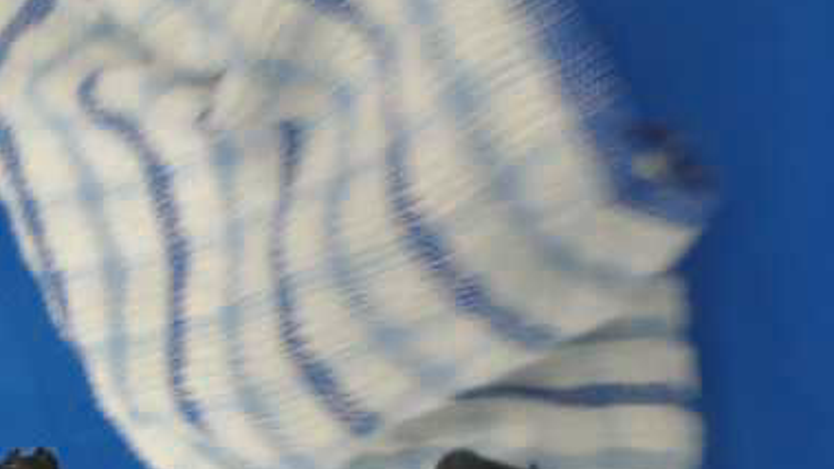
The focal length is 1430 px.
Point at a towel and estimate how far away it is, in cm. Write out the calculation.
Location: (331, 216)
Edges: (121, 431), (578, 61)
Apparent size = sqrt((578 - 121)**2 + (431 - 61)**2) = 588 px
Physical size ~ 9.3 cm
Depth = focal length * physical size / apparent size = 1430 * 9.3 / 588 = 22.6 cm
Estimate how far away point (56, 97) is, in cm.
24.2
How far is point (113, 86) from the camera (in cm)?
24.2
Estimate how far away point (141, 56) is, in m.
0.243
